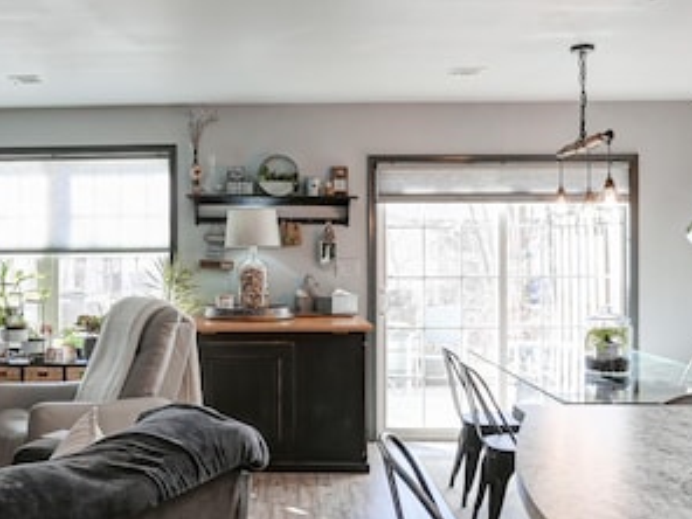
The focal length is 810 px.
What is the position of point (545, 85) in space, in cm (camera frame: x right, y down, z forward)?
(124, -111, 534)

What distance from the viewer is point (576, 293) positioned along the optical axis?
6187 millimetres

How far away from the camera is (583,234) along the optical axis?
619 cm

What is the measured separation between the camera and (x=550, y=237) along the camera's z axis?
6175 millimetres

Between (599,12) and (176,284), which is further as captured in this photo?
(176,284)

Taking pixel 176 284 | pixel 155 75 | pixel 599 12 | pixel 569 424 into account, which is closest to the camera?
pixel 569 424

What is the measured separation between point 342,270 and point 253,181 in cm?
91

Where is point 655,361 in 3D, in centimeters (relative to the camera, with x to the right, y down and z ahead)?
(153, 51, 433)

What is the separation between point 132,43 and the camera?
13.1 ft

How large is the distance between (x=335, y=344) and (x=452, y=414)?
1.46m

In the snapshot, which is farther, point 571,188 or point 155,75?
point 571,188

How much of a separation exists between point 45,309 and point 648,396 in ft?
13.7

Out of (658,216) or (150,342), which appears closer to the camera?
(150,342)

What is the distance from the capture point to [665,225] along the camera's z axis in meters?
6.13

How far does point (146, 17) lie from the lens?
139 inches

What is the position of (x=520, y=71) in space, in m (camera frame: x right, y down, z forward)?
(0.99, -1.10, 4.90)

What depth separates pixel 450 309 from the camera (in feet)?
20.1

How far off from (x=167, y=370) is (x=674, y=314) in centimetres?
386

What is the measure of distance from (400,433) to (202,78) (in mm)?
2927

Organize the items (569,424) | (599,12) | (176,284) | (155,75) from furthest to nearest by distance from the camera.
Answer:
(176,284) > (155,75) > (599,12) > (569,424)

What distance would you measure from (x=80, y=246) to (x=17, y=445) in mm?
2144

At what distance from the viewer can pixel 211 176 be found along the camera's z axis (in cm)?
579

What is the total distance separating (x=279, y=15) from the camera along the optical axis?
3553 mm
